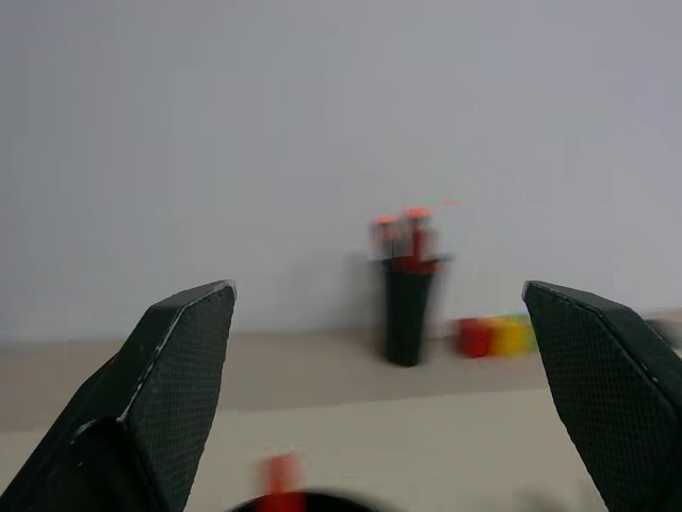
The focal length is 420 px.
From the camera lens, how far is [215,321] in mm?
90

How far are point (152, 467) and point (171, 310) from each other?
0.025m

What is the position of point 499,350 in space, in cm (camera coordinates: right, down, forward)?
(20.2, 12.0, 54.1)

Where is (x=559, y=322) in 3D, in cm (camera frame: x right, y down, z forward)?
(4.4, 1.3, 8.5)

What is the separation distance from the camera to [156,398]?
0.062 metres

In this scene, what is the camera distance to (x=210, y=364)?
0.278 ft

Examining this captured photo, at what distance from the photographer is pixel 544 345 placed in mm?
93

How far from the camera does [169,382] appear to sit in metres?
0.066

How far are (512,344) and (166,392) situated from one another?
545mm

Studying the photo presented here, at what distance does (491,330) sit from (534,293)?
471mm

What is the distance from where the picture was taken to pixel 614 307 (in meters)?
0.075

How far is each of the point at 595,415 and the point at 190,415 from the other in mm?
71

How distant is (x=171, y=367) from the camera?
0.067 m

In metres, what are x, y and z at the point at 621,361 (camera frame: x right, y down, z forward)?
(0.044, 0.016, 0.066)

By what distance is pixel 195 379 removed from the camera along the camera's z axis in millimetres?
76

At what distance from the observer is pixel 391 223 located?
0.518 m
